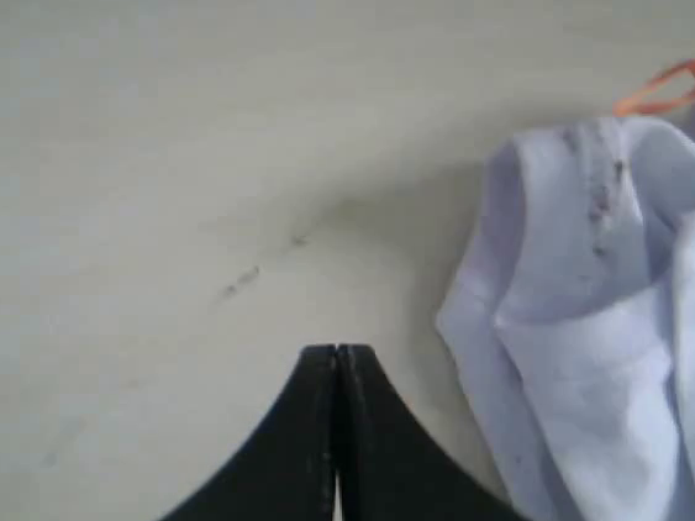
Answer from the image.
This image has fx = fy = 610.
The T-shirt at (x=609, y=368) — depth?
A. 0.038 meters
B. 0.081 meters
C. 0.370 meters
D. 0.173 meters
D

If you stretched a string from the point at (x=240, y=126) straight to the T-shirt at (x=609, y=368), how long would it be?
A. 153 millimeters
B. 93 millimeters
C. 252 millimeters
A

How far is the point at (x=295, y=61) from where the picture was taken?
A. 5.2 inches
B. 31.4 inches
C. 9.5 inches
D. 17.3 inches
C

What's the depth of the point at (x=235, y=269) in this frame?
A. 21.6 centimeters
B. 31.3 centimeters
A

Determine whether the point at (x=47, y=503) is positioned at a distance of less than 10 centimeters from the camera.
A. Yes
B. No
B

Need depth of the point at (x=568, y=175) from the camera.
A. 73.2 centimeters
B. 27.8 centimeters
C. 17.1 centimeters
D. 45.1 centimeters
C

